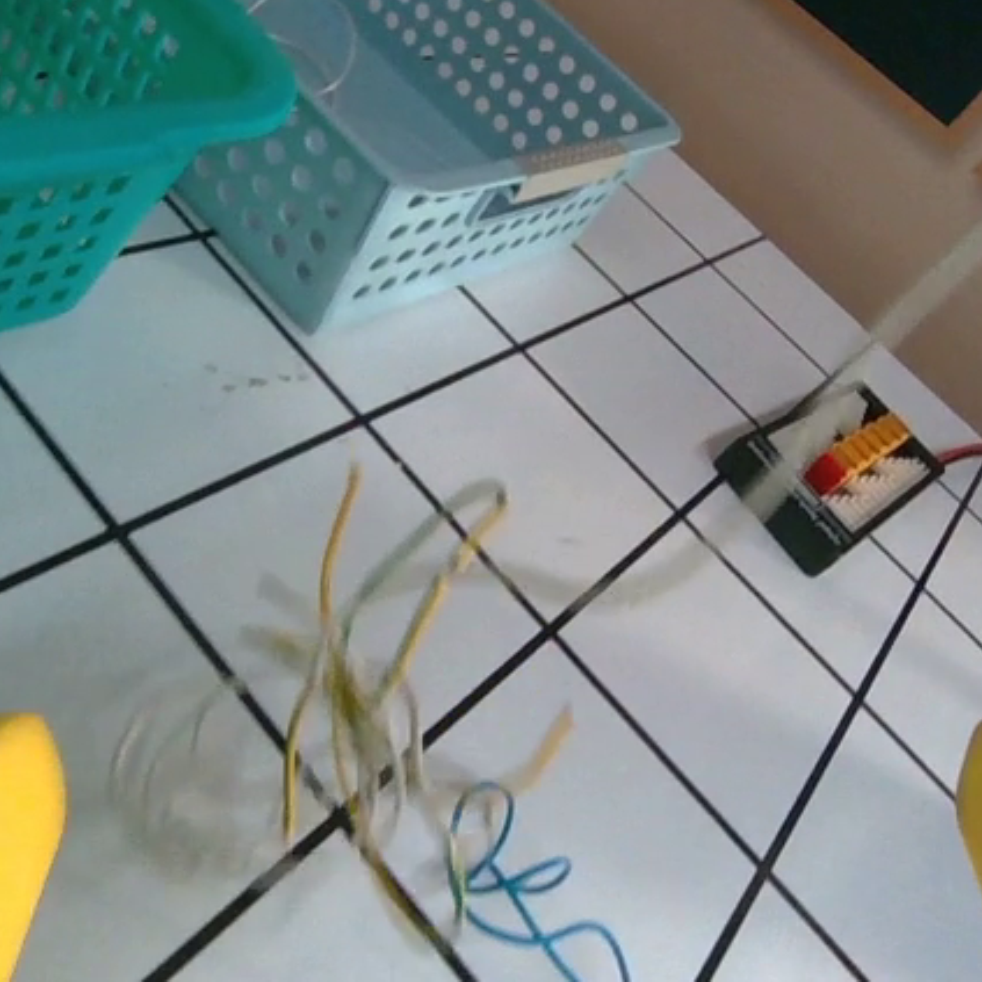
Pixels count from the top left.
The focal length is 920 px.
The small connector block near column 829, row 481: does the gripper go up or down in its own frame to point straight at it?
Down.
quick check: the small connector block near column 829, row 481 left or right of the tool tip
Right.
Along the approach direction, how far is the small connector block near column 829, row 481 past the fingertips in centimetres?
29.4cm.
